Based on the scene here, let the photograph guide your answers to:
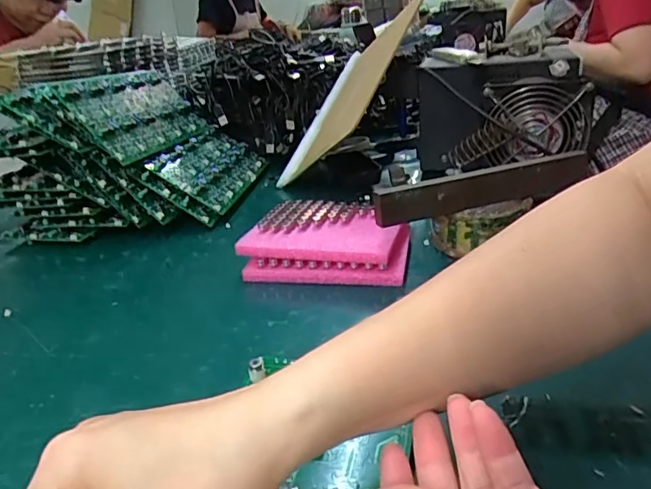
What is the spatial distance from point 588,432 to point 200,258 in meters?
0.405

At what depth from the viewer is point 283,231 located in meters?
0.497

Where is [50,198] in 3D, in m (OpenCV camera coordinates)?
(-0.294, -0.049, 0.563)

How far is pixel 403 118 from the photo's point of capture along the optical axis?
74.5 cm

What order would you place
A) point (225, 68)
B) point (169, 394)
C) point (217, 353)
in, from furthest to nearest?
point (225, 68), point (217, 353), point (169, 394)

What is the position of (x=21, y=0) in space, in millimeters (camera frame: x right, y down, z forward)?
(-659, -528, 1140)

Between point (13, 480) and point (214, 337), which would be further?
point (214, 337)

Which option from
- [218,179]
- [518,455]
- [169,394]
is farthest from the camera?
[218,179]

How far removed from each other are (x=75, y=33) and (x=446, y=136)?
0.837 metres

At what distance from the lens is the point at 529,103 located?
0.595 meters

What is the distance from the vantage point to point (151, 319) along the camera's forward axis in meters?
0.428

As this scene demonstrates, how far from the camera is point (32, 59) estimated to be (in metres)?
0.834

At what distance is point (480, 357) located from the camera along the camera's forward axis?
9.49 inches

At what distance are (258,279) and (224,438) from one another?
28.8 centimetres

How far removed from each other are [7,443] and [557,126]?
0.590 meters

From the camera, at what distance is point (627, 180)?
0.268 m

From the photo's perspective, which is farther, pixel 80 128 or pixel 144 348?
pixel 80 128

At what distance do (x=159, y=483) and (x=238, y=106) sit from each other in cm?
65.5

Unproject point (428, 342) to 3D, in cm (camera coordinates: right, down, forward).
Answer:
(4.5, 4.3, 23.0)

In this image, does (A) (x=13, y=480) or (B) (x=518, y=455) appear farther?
(A) (x=13, y=480)

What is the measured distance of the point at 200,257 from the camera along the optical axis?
571mm

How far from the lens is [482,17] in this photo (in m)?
1.544

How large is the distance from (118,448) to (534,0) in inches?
103.42
